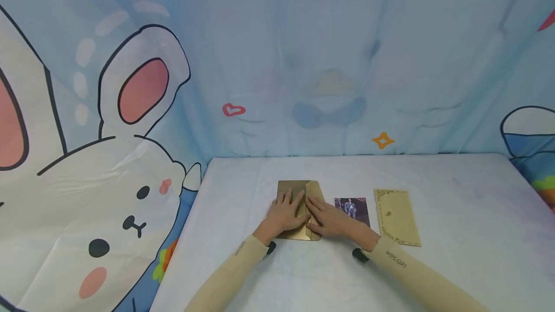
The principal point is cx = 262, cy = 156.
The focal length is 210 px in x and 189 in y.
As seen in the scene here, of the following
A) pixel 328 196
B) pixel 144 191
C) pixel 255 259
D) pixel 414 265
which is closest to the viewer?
pixel 414 265

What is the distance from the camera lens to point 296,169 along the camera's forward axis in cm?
78.1

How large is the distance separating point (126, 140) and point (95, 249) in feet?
0.821

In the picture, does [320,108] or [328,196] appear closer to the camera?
[320,108]

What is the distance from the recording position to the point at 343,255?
21.83 inches

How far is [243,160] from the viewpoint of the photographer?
2.838 ft

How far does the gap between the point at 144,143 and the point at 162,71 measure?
0.685 ft

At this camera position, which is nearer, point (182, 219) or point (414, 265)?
point (414, 265)

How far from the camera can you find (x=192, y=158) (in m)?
0.807

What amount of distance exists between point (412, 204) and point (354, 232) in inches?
10.28

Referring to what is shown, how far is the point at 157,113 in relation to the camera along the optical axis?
21.72 inches

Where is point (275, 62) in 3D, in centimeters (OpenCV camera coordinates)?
(3.2, -25.6, 52.2)

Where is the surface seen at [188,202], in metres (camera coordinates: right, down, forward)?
(-0.256, 0.176, 0.733)

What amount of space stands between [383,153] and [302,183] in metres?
0.318

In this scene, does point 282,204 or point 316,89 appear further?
point 282,204

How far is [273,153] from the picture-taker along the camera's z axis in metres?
0.826

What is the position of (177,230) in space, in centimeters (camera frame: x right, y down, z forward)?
(-26.8, 25.7, 66.6)

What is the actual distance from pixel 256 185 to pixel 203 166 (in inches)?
9.65

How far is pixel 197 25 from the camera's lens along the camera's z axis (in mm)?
465

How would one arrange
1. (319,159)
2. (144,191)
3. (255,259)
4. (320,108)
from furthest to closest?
(319,159)
(320,108)
(144,191)
(255,259)

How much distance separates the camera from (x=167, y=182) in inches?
24.82

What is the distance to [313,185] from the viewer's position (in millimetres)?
715

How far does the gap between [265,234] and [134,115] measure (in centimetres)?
44.2
